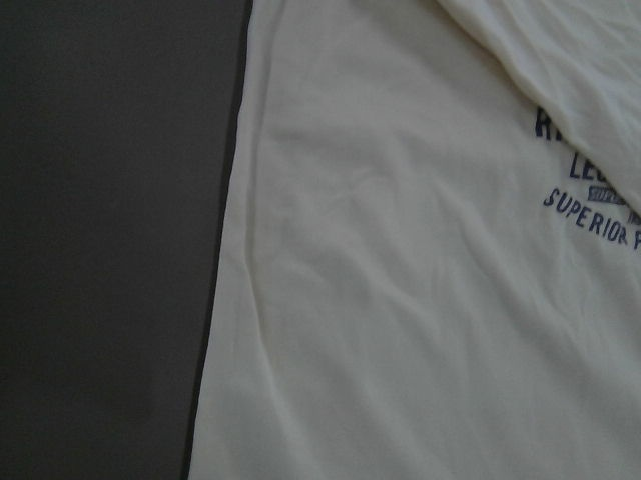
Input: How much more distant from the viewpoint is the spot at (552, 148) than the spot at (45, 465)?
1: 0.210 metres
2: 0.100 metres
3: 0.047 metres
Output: 3
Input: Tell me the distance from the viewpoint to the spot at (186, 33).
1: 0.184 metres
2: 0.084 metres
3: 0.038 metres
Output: 1
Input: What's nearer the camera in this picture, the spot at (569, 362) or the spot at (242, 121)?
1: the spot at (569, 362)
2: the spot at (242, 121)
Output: 2
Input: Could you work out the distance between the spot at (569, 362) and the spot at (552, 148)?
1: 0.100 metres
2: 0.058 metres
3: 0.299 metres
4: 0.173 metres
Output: 1
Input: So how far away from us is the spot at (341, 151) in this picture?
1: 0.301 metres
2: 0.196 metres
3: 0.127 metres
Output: 2
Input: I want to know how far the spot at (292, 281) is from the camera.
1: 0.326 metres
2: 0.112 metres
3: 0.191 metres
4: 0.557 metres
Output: 3
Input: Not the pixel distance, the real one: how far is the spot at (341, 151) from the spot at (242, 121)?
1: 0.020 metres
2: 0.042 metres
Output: 2
